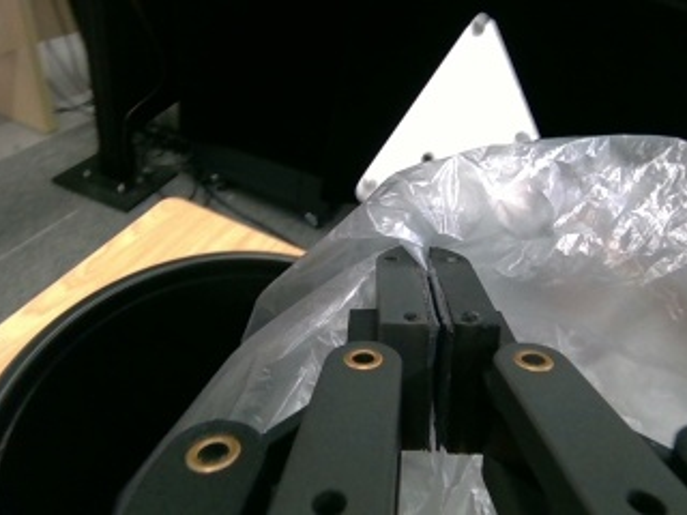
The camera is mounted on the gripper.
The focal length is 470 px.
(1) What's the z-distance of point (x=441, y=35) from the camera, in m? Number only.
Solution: 1.06
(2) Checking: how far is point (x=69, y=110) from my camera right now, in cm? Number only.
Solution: 202
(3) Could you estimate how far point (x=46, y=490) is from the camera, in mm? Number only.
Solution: 245
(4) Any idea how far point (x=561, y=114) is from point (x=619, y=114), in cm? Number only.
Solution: 12
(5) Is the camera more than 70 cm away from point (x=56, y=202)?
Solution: Yes
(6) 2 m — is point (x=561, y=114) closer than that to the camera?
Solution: Yes
